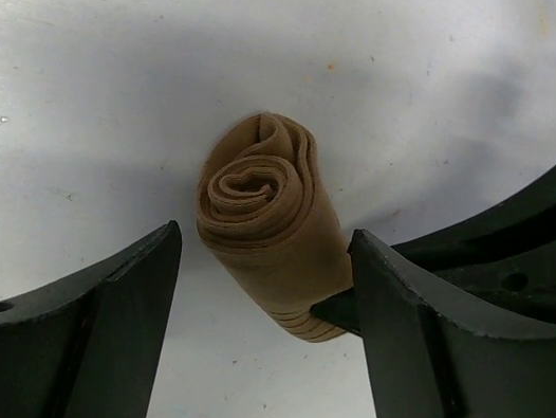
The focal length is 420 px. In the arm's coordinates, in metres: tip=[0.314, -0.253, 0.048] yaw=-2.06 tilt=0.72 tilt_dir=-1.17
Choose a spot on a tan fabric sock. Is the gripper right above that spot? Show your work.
Tan fabric sock: at (267, 221)
Going straight down, the gripper lands at: (265, 235)
Gap right in the picture ~ 0.001 m
Gap up in the picture ~ 0.005 m
Picture right, in the arm's axes = (cos(yaw), sin(yaw)) = (cos(-2.06), sin(-2.06)) = (-0.470, -0.883)
Picture up, in the arm's axes = (-sin(yaw), cos(yaw)) = (0.883, -0.470)
Move = gap right * picture right + gap up * picture up = 0.001 * (-0.470, -0.883) + 0.005 * (0.883, -0.470) = (0.004, -0.003) m
New position = tip + move = (0.314, -0.253) + (0.004, -0.003) = (0.318, -0.256) m
Distance to move = sqrt(0.004**2 + (-0.003)**2) = 0.005 m
Lined up (within 0.02 m)? 0.005 < 0.02, so yes
